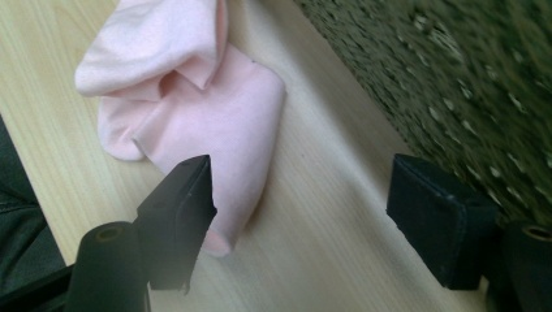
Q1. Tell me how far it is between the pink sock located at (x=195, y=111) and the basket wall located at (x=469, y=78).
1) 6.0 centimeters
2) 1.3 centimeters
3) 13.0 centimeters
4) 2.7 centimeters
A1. 3) 13.0 centimeters

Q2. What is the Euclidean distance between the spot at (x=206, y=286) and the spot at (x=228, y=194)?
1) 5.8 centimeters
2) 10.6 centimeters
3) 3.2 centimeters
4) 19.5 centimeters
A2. 1) 5.8 centimeters

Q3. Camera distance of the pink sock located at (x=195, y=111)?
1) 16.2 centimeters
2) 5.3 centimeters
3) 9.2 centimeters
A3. 1) 16.2 centimeters

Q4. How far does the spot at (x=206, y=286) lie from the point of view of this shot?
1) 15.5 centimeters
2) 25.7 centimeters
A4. 1) 15.5 centimeters

